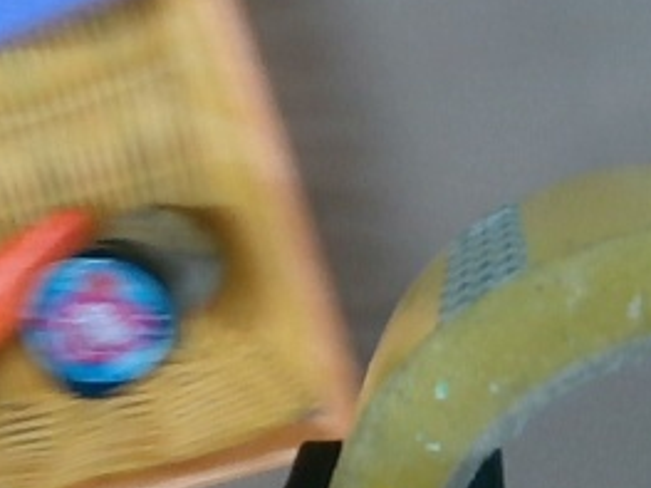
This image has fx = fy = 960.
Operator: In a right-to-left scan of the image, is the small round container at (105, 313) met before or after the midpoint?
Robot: After
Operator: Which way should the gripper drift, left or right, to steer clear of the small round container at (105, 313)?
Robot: Right
